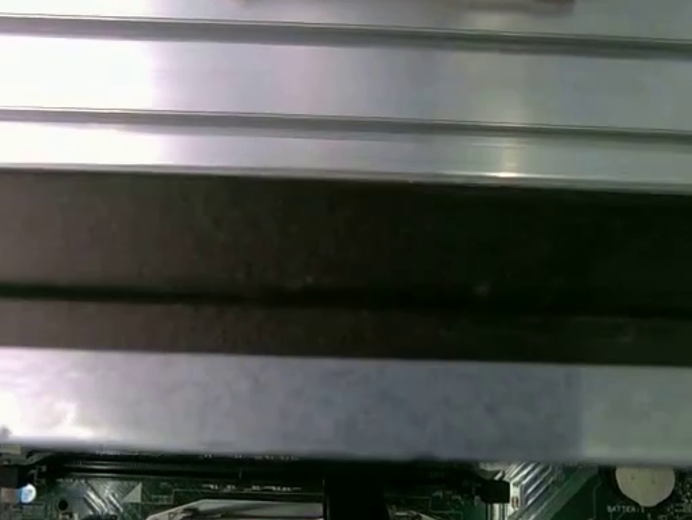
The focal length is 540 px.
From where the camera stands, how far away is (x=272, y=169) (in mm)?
219

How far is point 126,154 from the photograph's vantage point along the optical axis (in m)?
0.22

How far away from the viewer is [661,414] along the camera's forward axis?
0.382 feet

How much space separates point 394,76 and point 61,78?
0.14 metres

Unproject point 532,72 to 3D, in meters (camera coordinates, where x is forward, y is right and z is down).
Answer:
(0.230, 0.077, -0.078)

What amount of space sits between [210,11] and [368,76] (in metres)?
0.07

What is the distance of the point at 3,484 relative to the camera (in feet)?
0.51

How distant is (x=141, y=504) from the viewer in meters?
0.17

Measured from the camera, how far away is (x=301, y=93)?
0.730 ft

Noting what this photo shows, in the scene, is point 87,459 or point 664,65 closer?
point 87,459

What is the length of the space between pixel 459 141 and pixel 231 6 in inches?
4.28

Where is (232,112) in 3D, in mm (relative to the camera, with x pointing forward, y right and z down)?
(220, -46, -60)

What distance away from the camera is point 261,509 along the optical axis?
171mm

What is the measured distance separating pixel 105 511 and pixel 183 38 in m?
0.18

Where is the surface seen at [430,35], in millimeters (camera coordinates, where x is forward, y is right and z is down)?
(229, 35, -93)

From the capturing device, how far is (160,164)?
0.710 ft

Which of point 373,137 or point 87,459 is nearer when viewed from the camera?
point 87,459

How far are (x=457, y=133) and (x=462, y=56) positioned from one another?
1.28 inches

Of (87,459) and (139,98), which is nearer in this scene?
(87,459)

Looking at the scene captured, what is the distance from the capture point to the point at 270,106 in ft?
0.72

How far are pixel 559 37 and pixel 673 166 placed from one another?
72 millimetres
